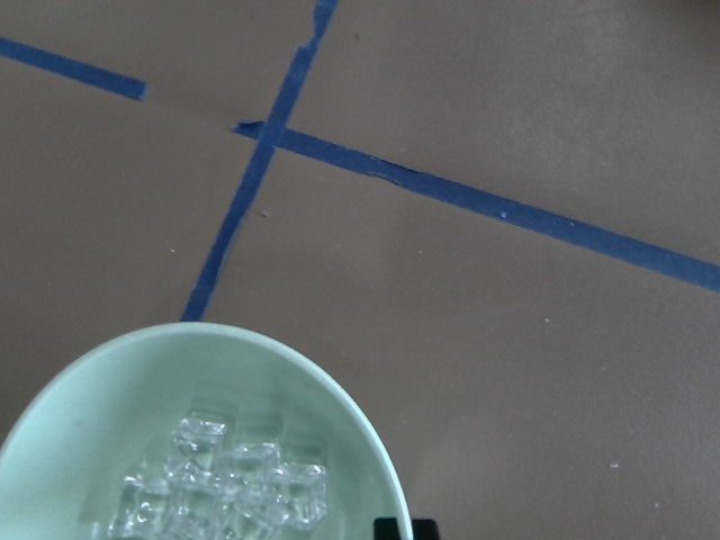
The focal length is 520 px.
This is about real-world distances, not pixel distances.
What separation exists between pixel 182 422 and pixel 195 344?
1.29 inches

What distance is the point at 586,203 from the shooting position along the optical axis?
0.719ft

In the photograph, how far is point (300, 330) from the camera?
22.9cm

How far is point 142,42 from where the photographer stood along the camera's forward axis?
0.27 meters

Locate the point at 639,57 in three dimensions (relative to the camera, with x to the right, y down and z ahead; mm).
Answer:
(121, -91, 225)

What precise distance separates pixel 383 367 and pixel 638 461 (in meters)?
0.11

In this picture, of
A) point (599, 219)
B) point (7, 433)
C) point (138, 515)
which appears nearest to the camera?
point (138, 515)

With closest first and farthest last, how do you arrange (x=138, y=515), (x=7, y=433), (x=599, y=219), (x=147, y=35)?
(x=138, y=515)
(x=599, y=219)
(x=7, y=433)
(x=147, y=35)

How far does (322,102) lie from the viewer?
24.4 centimetres

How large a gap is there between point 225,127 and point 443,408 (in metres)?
0.16

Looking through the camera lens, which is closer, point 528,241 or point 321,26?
point 528,241

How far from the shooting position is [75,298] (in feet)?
0.82

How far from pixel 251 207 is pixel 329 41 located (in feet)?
0.29

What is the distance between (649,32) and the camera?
22.6 centimetres

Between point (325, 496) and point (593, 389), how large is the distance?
0.11m

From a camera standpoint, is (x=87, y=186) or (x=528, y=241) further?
(x=87, y=186)

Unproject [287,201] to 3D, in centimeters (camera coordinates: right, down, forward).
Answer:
(-3.4, -3.1, 24.0)

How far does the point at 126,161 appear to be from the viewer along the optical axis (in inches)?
10.06

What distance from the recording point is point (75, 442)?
0.18m

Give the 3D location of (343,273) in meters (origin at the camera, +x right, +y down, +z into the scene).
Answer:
(-0.008, 0.002, 0.230)

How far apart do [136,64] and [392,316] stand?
18.2 centimetres

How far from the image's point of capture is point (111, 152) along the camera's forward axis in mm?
258
